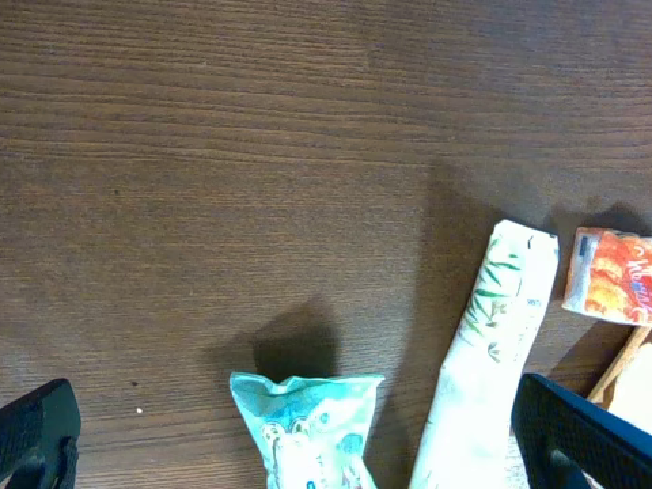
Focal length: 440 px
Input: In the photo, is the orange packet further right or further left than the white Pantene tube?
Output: Right
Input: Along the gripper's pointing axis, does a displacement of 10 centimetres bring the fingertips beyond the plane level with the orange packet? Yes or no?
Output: No
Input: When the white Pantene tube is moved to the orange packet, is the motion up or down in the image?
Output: Up
